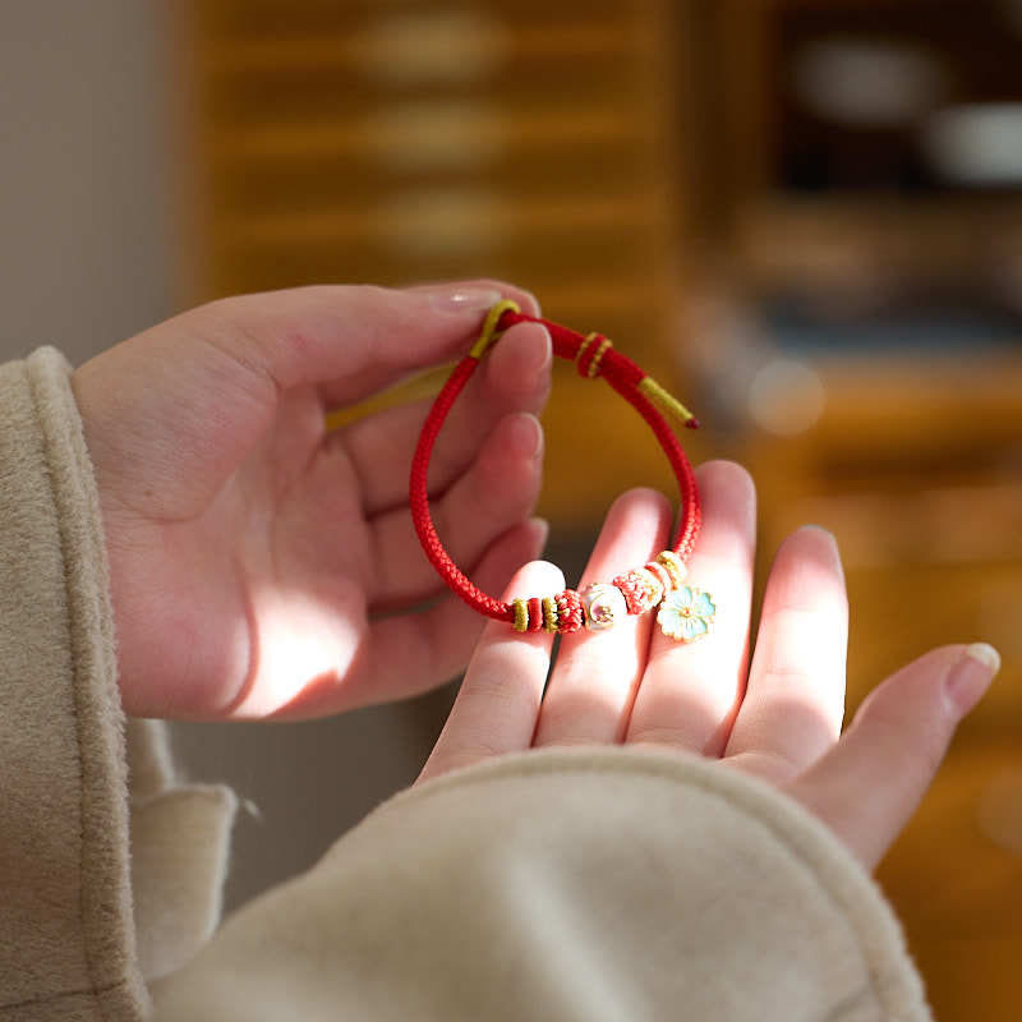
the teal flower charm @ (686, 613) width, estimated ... 0.4 in.
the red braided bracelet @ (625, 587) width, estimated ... 2.2 in.
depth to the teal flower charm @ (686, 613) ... 13.8 in.
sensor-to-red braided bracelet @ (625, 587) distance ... 14.1 in.
